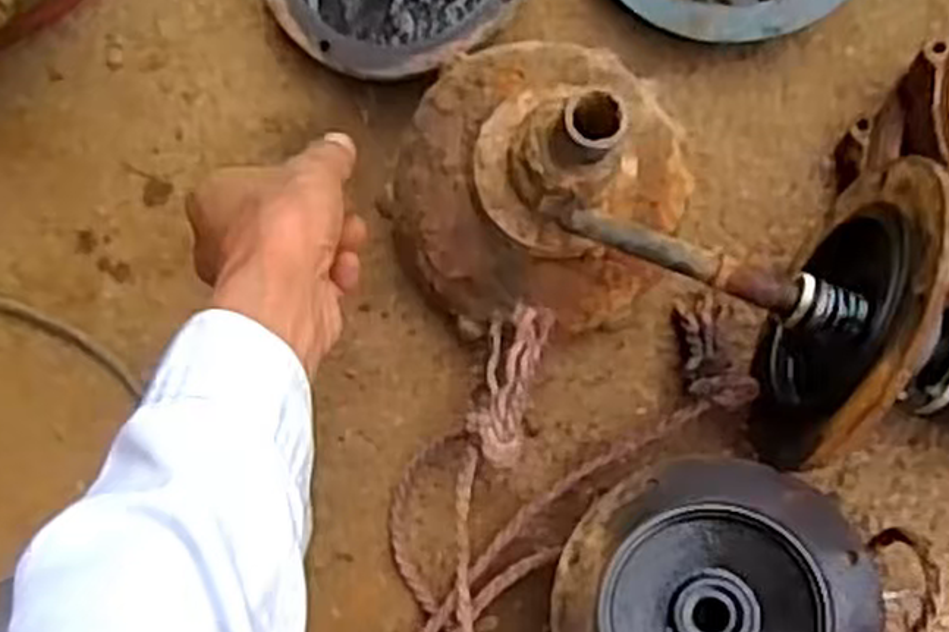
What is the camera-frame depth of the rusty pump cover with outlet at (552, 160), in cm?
51.0
